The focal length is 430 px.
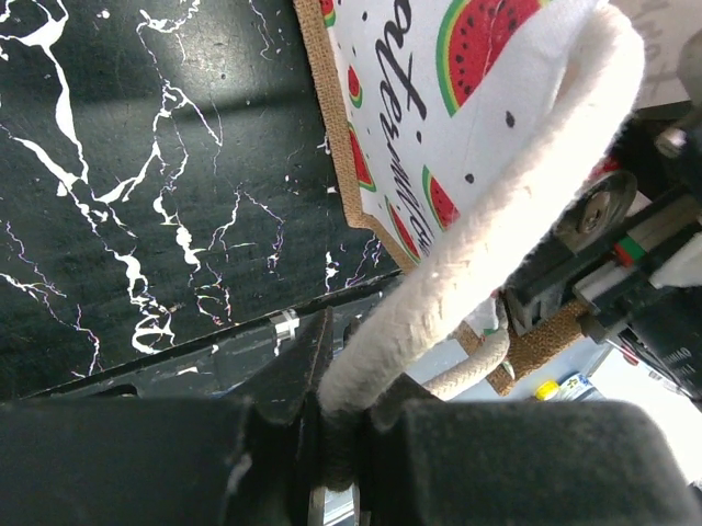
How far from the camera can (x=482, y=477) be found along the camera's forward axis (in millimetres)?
30

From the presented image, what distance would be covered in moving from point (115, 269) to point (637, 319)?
25.6cm

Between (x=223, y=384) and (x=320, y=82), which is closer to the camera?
(x=320, y=82)

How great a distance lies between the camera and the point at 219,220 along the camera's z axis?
10.15 inches

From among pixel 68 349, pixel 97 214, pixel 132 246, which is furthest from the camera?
pixel 68 349

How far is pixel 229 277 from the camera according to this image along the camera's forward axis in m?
0.289

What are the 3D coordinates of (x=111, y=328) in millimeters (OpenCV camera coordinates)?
(-146, 39, 269)

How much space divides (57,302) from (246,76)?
165 mm

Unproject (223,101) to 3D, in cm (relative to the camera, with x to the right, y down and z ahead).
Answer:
(-6.0, -8.3, 21.5)

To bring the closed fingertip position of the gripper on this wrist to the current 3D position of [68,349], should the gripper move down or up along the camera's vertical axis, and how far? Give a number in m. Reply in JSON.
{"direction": "down", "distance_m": 0.033}

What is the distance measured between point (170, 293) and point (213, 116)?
0.387ft

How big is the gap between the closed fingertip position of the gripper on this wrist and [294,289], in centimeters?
18.0

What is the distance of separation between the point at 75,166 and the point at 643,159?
263mm

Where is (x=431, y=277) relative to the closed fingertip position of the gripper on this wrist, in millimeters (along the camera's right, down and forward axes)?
(13, -17, -97)

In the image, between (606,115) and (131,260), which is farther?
(131,260)

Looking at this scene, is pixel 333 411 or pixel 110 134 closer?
pixel 333 411

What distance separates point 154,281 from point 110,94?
0.370 feet

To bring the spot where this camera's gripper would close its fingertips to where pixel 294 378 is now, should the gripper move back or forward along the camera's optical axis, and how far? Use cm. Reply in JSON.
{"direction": "back", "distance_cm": 6.2}

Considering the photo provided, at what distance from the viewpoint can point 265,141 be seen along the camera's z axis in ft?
0.787

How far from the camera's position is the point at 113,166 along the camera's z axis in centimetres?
21.0

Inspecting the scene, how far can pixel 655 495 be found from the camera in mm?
30

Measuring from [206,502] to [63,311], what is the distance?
0.871 ft

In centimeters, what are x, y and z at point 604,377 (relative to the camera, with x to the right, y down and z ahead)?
(59.0, 25.2, 95.9)

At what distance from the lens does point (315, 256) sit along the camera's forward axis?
1.033 ft

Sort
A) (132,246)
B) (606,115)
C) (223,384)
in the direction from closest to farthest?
(606,115), (132,246), (223,384)

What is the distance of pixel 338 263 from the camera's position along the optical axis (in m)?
0.331

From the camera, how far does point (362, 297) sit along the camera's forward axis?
0.375 metres
